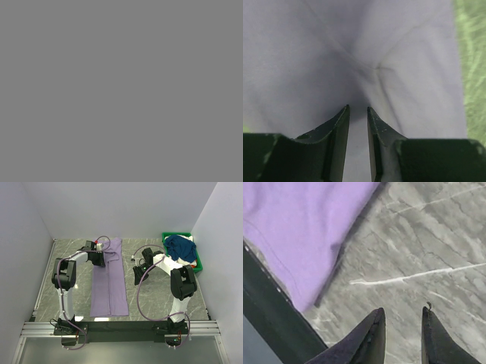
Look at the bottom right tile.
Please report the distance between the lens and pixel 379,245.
about 23.9 centimeters
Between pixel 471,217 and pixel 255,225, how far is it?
about 22.7 centimeters
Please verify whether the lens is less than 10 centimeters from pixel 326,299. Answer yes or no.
no
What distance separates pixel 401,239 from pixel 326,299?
about 12.2 centimeters
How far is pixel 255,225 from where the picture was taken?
about 34.7 centimeters
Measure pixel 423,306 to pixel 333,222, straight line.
about 8.6 centimeters
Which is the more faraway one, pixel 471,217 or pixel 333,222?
pixel 333,222
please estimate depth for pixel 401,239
about 22.2 centimeters
